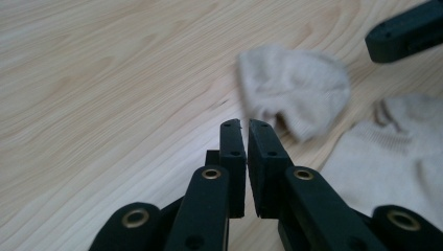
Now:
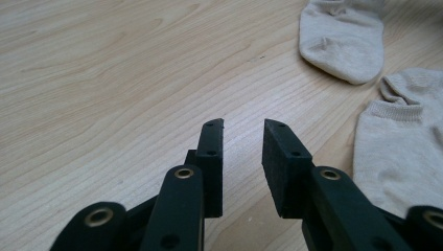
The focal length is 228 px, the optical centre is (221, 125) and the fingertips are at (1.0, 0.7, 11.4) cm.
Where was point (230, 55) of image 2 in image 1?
[187, 102]
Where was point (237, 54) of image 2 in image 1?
[195, 101]
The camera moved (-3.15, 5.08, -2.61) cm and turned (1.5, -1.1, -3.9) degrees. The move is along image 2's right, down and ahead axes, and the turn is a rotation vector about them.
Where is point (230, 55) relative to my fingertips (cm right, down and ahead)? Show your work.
Same point in image 1: (187, 102)
Lens distortion: small
Without the rotation = (187, 102) rotated by (-1.5, 1.1, 3.9) degrees = (193, 106)
Disparity in y = 106 − 55 = 51 px
Pixels from centre = 106 − 125 = -19 px
Depth = (focal length × move down − pixels from centre × move ahead) / disparity = (228 × 5.08 − (-19) × (-2.61)) / 51 = (1158.24 − 49.59) / 51 = 1108.65 / 51 = 21.7 cm
Right of the camera = (x − centre x) × depth / focal length = (230 − 221) × 21.7 / 228 = 0.9 cm
Down from the camera = (y − centre y) × depth / focal length = (55 − 125) × 21.7 / 228 = -6.7 cm
Offset = (right, down, depth) − fingertips = (0.9, -6.7, 21.7) − (1.0, 0.7, 11.4) = (-0.1, -7.4, 10.3) cm
Between the fingers? no
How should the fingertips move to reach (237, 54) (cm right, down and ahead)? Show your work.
Same point in image 1: (195, 101)
Lens distortion: small
Without the rotation = (195, 101) rotated by (-1.5, 1.1, 3.9) degrees = (201, 106)
Disparity in y = 106 − 54 = 52 px
Pixels from centre = 106 − 125 = -19 px
Depth = (focal length × move down − pixels from centre × move ahead) / disparity = (228 × 5.08 − (-19) × (-2.61)) / 52 = (1158.24 − 49.59) / 52 = 1108.65 / 52 = 21.3 cm
Right of the camera = (x − centre x) × depth / focal length = (237 − 221) × 21.3 / 228 = 1.5 cm
Down from the camera = (y − centre y) × depth / focal length = (54 − 125) × 21.3 / 228 = -6.6 cm
Offset = (right, down, depth) − fingertips = (1.5, -6.6, 21.3) − (1.0, 0.7, 11.4) = (0.5, -7.3, 9.9) cm
Between the fingers? no
